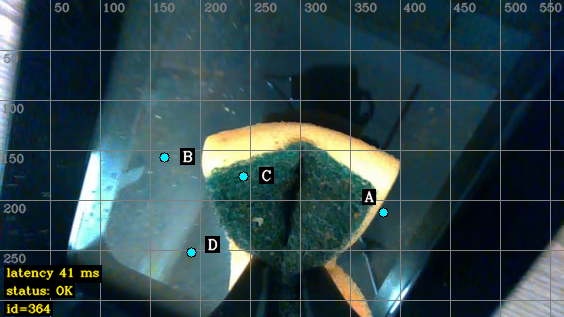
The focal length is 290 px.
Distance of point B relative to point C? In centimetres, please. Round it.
About 8 centimetres.
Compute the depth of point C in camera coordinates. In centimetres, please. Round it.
About 8 centimetres.
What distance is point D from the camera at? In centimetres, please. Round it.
About 15 centimetres.
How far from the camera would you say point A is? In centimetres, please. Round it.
About 13 centimetres.
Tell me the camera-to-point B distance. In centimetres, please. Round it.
About 14 centimetres.
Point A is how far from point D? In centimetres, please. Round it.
About 10 centimetres.
